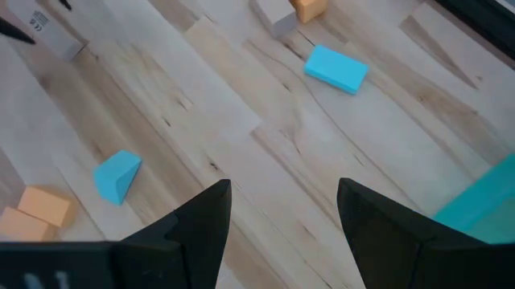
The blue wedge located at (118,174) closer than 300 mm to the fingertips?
Yes.

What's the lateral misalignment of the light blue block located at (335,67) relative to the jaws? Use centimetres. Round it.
Right: 7 cm.

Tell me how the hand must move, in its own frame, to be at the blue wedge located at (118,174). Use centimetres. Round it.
Left: 16 cm; down: 7 cm; forward: 15 cm.

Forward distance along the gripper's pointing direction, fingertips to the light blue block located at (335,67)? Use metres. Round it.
0.19 m.

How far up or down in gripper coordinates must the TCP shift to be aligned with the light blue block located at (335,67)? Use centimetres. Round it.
Up: 4 cm.

